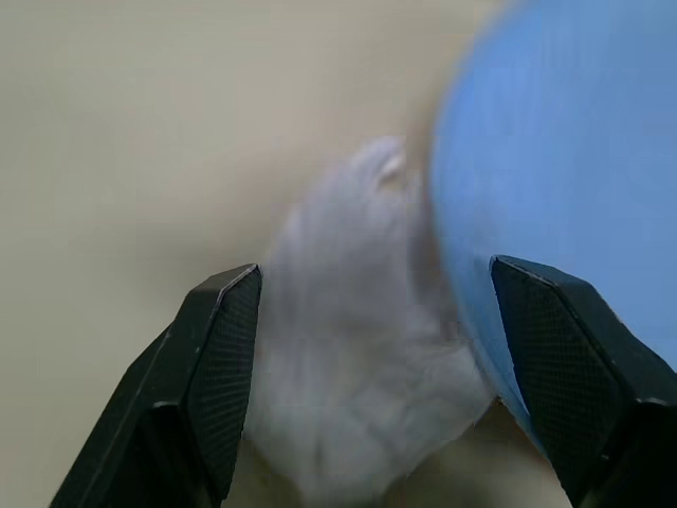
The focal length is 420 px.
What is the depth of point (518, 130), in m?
0.116
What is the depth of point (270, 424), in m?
0.087
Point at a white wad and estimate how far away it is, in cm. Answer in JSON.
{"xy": [367, 380], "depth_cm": 9.1}
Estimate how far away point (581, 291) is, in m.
0.073
